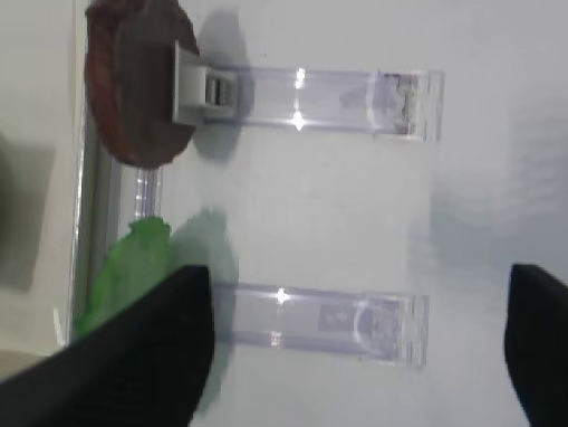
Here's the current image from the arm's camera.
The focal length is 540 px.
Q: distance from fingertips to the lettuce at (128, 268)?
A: Approximately 17.4cm.
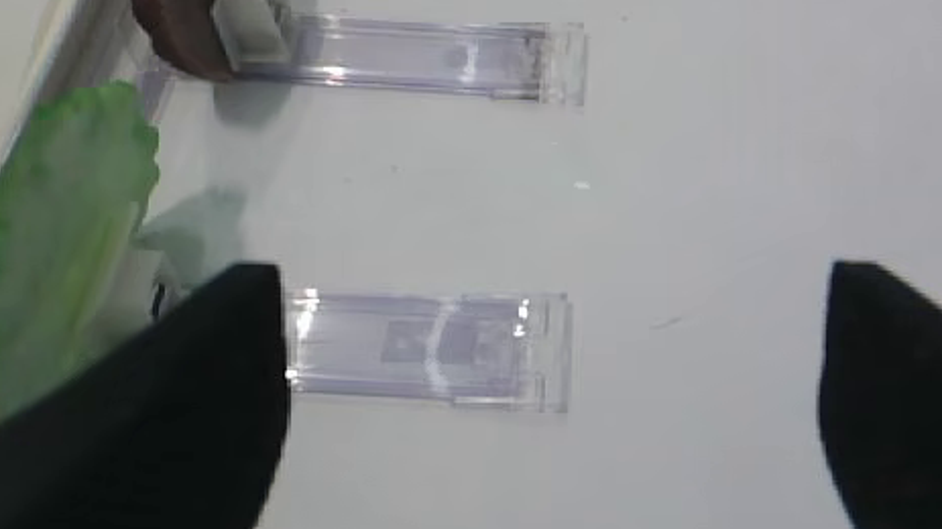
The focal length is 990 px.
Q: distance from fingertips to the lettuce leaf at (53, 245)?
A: Approximately 19.5cm.
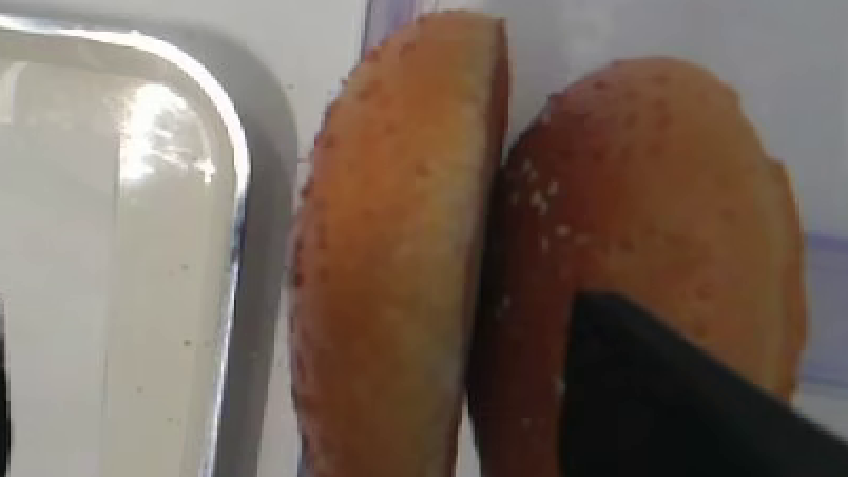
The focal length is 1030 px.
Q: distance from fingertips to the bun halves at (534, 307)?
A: Approximately 5.2cm.
